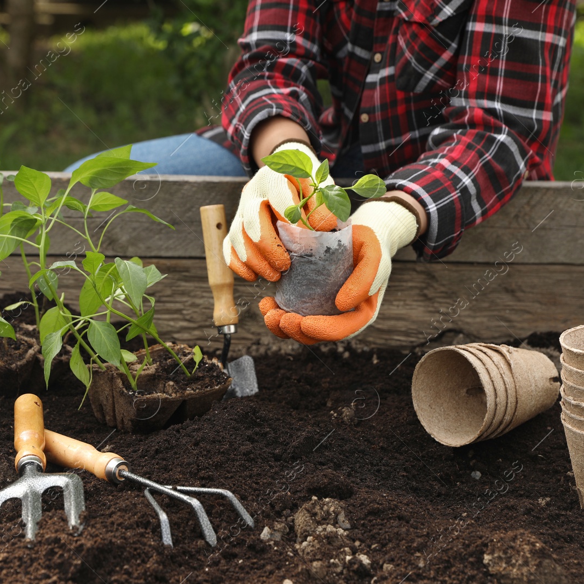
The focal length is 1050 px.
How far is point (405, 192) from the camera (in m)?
0.975
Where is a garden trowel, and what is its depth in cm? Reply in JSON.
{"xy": [225, 301], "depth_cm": 98.2}
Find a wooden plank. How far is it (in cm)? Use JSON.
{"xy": [179, 201], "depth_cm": 112.3}
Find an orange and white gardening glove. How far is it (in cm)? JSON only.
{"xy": [359, 284], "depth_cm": 87.9}
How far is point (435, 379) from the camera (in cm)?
95.7
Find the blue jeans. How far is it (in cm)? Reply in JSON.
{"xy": [209, 157], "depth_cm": 121.8}
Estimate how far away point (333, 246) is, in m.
0.870
